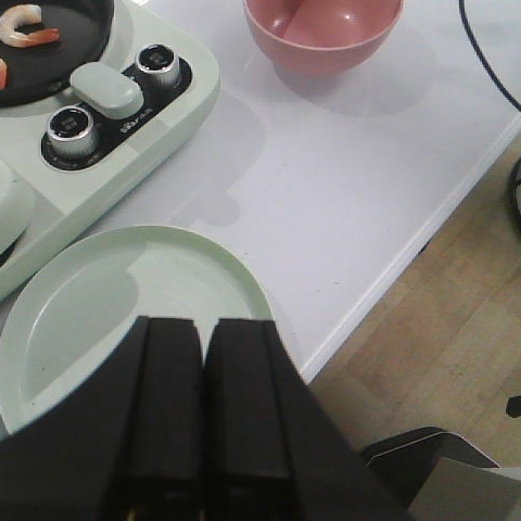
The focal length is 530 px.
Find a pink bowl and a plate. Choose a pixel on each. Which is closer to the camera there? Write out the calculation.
Pink bowl: at (310, 37), depth ≈ 49.7 cm
Plate: at (123, 274), depth ≈ 39.0 cm
Depths: 39.0 < 49.7
Closer: plate
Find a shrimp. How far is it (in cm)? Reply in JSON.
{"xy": [24, 16], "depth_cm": 45.3}
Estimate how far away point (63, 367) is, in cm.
35.8
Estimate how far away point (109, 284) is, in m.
0.386
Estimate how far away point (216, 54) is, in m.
0.507
